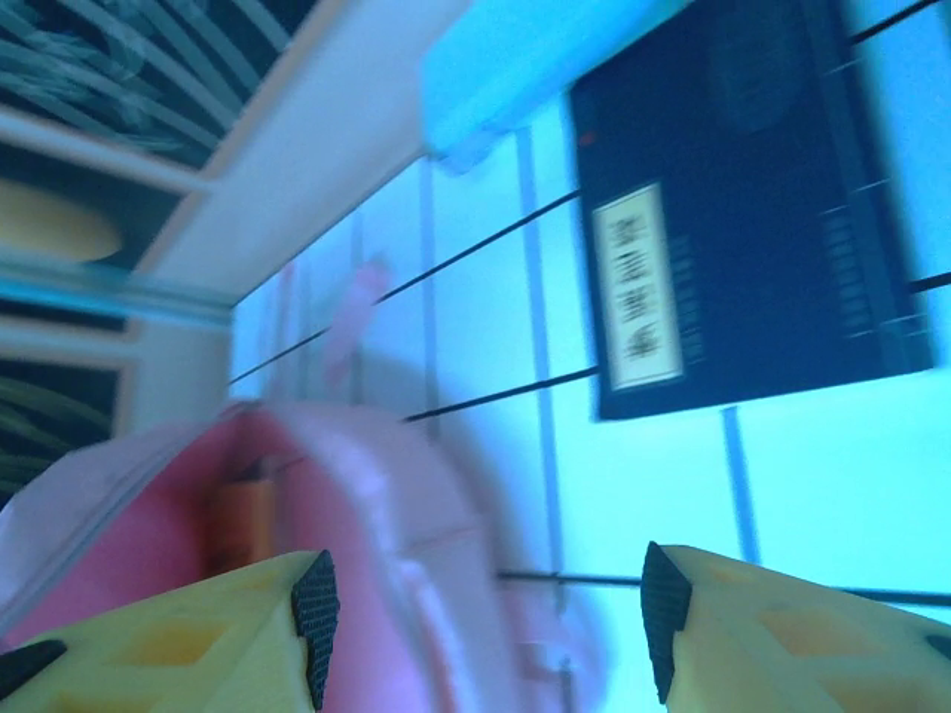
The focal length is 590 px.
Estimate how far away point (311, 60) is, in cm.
38.4
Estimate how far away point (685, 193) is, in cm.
25.7
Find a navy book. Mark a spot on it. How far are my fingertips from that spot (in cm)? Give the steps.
Where the fingertips would meet: at (488, 579), depth ≈ 9.3 cm
Navy book: at (773, 178), depth ≈ 22.9 cm
Ahead = object depth - fingertip depth = 22.9 - 9.3 = 13.6 cm
Right of the fingertips ≈ 11.5 cm
Down from the fingertips ≈ -10.7 cm
Distance = √(ahead² + right² + down²) = √(13.6² + 11.5² + (-10.7)²) = 20.8 cm
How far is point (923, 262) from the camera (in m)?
0.19
